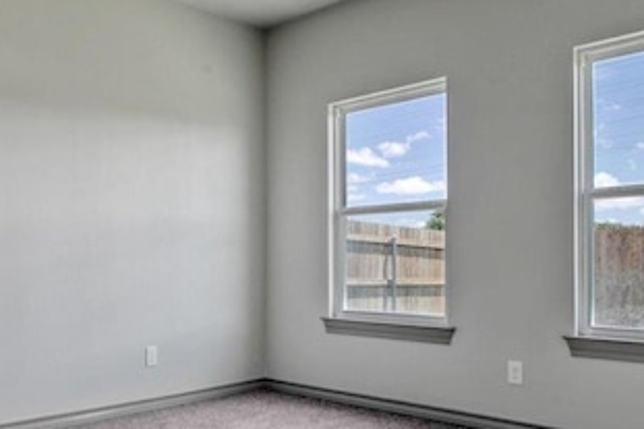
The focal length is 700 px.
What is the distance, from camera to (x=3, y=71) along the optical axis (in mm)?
3496

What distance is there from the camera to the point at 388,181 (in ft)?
14.5

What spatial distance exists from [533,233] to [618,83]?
799mm

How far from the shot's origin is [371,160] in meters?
4.54

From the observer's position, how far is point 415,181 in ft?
14.1

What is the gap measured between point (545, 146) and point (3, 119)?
2771 mm

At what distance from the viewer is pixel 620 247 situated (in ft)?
11.5

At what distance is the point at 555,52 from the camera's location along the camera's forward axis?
3694mm

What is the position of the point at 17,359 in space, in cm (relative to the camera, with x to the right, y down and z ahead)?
(-159, 76, 345)

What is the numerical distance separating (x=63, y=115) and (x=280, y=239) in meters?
1.75

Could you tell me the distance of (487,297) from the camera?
3867 millimetres

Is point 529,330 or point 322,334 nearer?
point 529,330

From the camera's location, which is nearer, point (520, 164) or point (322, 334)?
point (520, 164)

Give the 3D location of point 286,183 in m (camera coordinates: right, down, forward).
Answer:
(-0.26, -0.21, 4.88)

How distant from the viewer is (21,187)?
11.6 feet

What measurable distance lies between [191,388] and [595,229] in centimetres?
250

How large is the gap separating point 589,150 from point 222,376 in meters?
2.58

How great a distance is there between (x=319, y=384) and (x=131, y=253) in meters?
1.52

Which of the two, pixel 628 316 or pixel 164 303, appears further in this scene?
pixel 164 303

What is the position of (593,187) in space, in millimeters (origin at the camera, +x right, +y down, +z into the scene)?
(1290, -120, 3588)

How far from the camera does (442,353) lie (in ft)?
13.2
